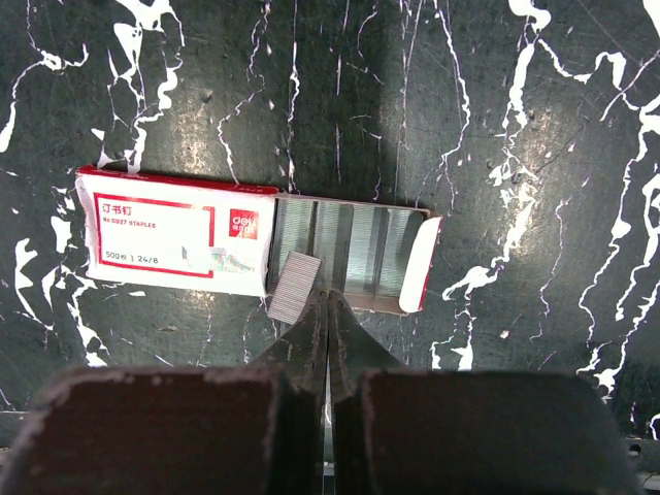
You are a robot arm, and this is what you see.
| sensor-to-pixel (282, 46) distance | 13 centimeters |
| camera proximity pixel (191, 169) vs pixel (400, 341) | Pixel (191, 169) |
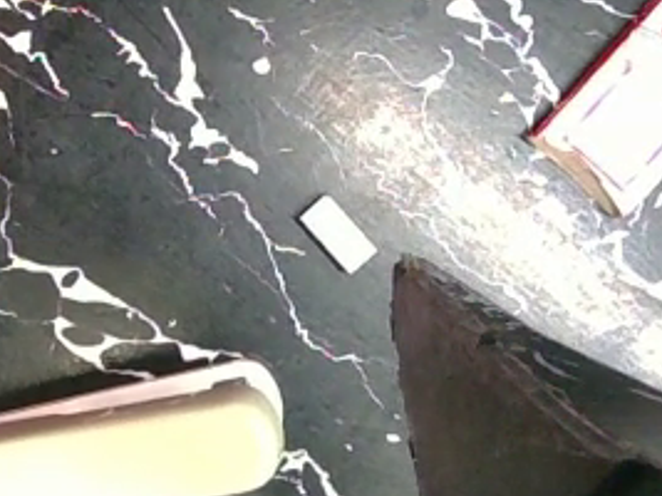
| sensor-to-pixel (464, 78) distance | 33 centimeters |
